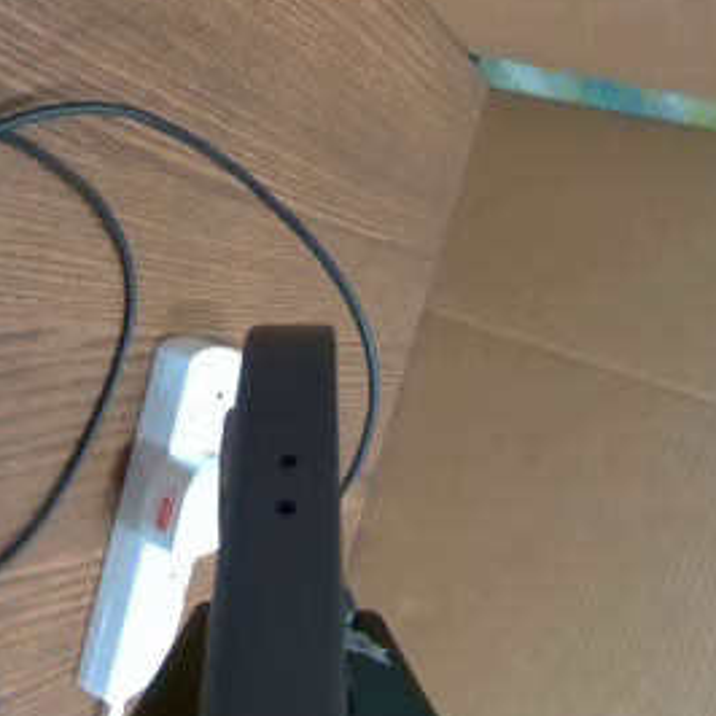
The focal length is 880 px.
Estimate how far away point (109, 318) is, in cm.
42.1
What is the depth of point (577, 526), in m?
0.754
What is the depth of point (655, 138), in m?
0.734
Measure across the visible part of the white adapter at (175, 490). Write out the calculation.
Actual size: about 21.0 cm
Opposite edges: (125, 698), (211, 342)
Size in pixels = sqrt((211 - 125)^2 + (698 - 342)^2) = 366 px
